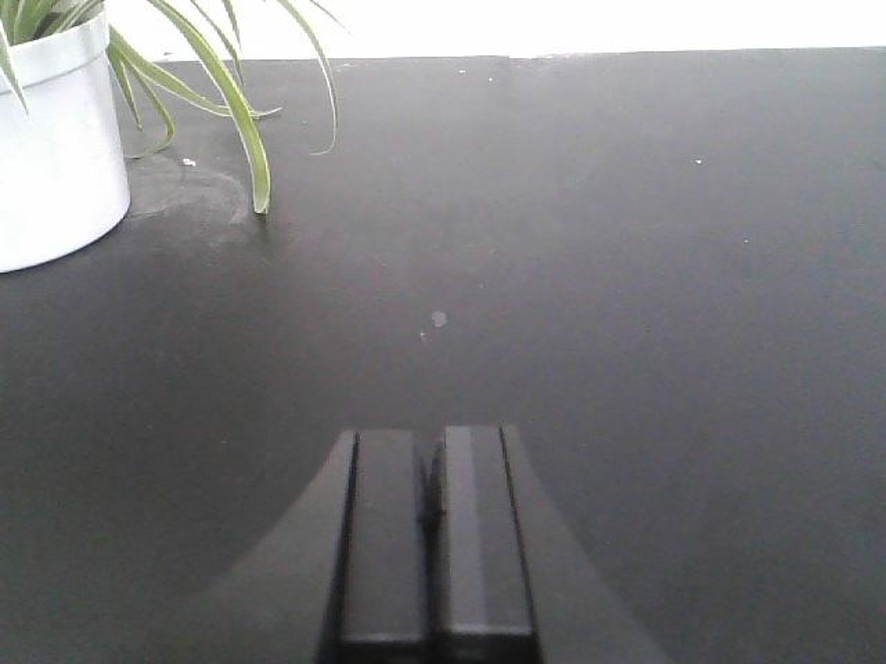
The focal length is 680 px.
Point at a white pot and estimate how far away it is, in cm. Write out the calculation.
Pixel: (62, 172)
Opposite edges: (65, 32), (65, 253)
Apparent size = 253 − 32 = 221 px
True size ≈ 12.9 cm
Depth = focal length × true size ÷ apparent size = 680 × 12.9 ÷ 221 = 39.7 cm
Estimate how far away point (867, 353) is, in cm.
33.0
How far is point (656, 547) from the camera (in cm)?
24.9
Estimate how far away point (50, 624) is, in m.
0.23
